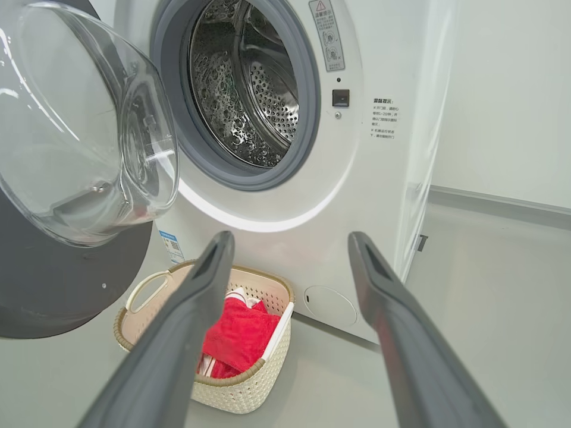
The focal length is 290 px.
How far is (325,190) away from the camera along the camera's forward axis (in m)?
0.431

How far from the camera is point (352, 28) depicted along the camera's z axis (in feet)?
1.062

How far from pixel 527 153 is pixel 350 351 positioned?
66.7 centimetres

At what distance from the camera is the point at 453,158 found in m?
0.835

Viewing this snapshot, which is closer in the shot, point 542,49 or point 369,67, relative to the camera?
point 369,67

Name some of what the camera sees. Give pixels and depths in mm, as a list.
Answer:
- white wall (554, 88): 655 mm
- basket (232, 399): 398 mm

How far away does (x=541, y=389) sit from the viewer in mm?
437

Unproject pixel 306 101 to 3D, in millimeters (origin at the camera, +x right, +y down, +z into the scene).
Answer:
(27, -144, 385)

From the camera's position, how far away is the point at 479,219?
889 mm

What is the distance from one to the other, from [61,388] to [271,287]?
0.438 meters

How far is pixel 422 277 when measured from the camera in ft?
2.268

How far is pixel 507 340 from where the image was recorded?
522mm

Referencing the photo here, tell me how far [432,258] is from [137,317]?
0.688 m

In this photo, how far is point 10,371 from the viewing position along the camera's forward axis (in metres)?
0.533

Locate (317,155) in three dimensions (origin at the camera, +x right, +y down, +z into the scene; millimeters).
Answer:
(45, -81, 416)

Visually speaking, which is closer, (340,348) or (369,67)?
(369,67)

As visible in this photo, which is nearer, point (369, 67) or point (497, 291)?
point (369, 67)

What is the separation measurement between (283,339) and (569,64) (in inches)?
32.07
